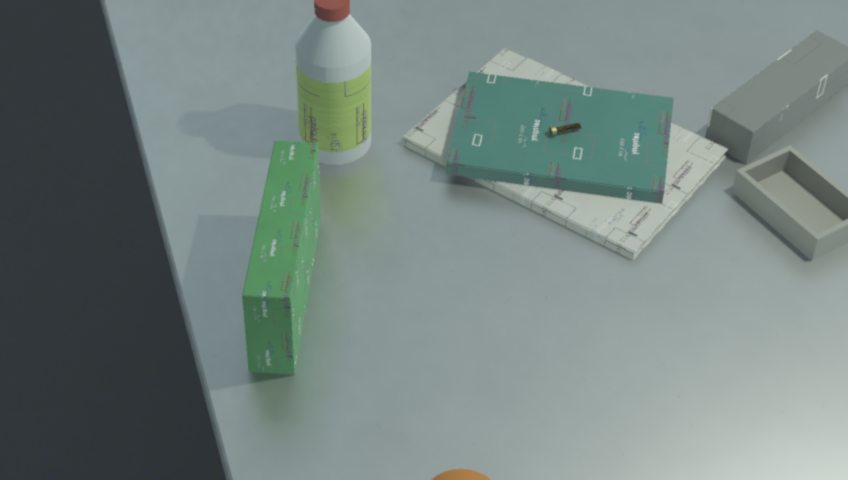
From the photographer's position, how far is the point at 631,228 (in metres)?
1.325

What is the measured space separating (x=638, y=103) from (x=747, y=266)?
20.0cm

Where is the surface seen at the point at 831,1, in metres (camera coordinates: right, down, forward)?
(0.412, -0.241, 1.581)

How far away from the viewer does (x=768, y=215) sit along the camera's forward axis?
134.3 cm

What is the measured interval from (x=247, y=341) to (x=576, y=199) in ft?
1.081

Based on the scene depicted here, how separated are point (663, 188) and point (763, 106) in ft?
0.447

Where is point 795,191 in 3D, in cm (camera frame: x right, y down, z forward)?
(32.6, -4.3, 137.2)

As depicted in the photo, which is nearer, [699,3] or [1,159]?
[699,3]

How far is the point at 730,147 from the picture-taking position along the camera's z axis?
1404 mm

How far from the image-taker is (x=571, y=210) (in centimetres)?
133.9

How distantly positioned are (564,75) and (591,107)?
6.7cm

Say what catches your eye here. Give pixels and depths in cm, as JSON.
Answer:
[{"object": "book", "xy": [567, 160], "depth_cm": 136.4}, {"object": "box", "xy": [779, 97], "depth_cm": 140.8}]

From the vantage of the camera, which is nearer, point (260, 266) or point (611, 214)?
point (260, 266)

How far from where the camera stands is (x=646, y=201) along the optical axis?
1349 mm

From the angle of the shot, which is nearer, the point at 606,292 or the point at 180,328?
the point at 606,292

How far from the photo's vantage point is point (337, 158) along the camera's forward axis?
1.383m

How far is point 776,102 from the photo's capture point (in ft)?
4.603

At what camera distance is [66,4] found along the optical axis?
111.41 inches
